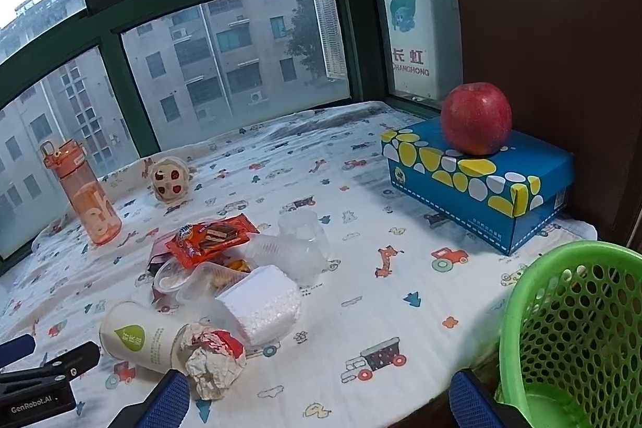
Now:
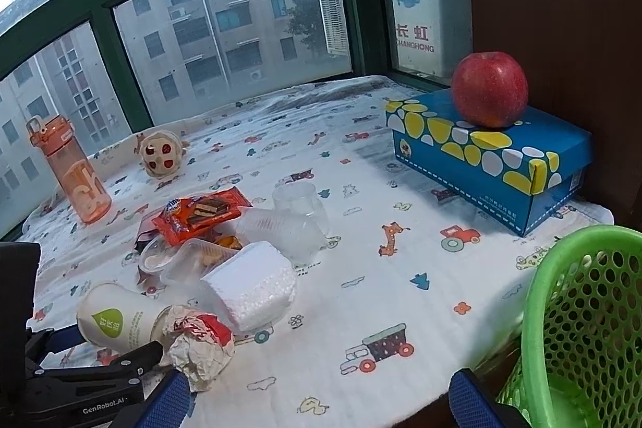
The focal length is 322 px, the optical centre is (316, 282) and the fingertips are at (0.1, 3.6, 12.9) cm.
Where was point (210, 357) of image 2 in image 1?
[225, 367]
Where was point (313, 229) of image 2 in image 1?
[316, 254]
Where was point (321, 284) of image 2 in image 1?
[323, 303]
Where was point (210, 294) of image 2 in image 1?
[224, 312]
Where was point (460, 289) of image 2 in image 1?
[448, 305]
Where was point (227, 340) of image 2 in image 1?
[240, 353]
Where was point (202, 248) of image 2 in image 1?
[213, 270]
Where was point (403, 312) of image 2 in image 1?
[397, 327]
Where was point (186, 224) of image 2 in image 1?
[199, 248]
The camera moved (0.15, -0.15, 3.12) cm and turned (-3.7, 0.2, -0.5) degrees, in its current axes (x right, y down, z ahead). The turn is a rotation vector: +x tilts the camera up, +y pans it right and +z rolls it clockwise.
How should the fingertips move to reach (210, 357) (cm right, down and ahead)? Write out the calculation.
In image 1: (225, 367)
Lens distortion: too large to triangulate
Estimated depth ≈ 21.0 cm
Right of the camera ≈ -7.3 cm
Down from the camera ≈ 5.2 cm
Offset = (right, down, depth) − fingertips = (-7.3, 5.2, 21.0) − (0.1, 3.6, 12.9) = (-7.4, 1.6, 8.1) cm
Would closing now pinch that exact spot? no
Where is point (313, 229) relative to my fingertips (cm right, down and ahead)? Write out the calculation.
In image 1: (316, 254)
Lens distortion: small
Corrected for the turn = (316, 254) rotated by (3.7, -0.2, 0.5) degrees = (315, 233)
Parallax in y = 233 − 229 = 4 px, too small to triangulate
Estimated depth ≈ 28.8 cm
Right of the camera = (x − centre x) × depth ÷ focal length = (313 − 316) × 28.8 ÷ 322 = -0.3 cm
Down from the camera = (y − centre y) × depth ÷ focal length = (229 − 282) × 28.8 ÷ 322 = -4.7 cm
Offset = (right, down, depth) − fingertips = (-0.3, -4.7, 28.8) − (0.1, 3.6, 12.9) = (-0.4, -8.3, 15.9) cm
Would closing now pinch that exact spot? no
